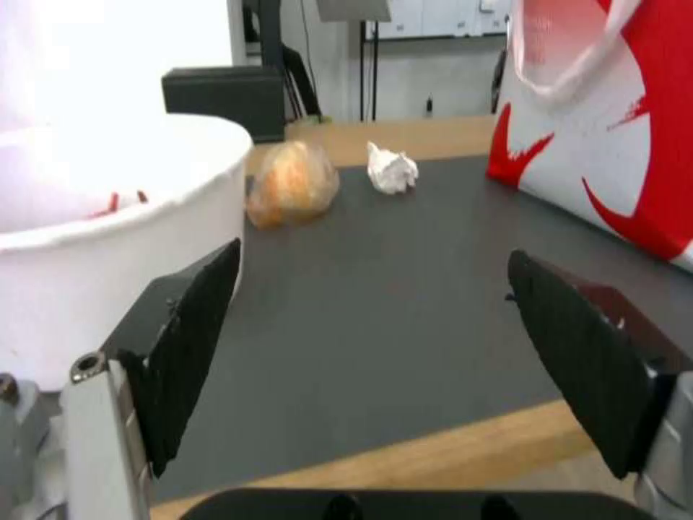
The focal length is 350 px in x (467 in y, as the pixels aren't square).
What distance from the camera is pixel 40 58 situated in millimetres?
647

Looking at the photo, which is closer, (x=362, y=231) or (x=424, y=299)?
(x=424, y=299)

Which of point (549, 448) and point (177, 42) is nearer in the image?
point (549, 448)

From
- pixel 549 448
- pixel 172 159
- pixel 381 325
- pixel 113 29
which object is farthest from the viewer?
pixel 113 29

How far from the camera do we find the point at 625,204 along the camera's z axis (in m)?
0.334

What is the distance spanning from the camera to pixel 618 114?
0.313 metres

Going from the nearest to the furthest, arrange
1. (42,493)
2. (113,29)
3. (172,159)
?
(42,493) < (172,159) < (113,29)

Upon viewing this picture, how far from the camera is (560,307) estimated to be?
9.9cm

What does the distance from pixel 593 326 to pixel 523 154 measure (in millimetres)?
396

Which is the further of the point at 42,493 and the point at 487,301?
the point at 487,301

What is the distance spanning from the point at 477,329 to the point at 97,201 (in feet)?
1.192

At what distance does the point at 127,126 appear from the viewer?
33.2 centimetres

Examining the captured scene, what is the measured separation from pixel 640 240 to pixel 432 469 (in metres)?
0.299

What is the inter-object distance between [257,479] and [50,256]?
134 millimetres

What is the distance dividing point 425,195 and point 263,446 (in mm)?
345

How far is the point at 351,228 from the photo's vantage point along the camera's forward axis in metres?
0.396

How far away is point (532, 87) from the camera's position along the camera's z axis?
34.1 centimetres

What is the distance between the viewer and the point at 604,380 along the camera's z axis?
0.279ft

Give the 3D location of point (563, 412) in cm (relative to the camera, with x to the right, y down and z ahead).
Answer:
(13.4, 7.0, 21.5)

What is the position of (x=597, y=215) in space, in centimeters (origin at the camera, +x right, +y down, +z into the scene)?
(26.7, -3.7, 37.0)

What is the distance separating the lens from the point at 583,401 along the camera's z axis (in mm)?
92

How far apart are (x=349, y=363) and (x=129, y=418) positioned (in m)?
0.180

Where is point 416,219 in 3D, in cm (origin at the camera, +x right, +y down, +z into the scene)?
(8.3, -3.8, 41.4)
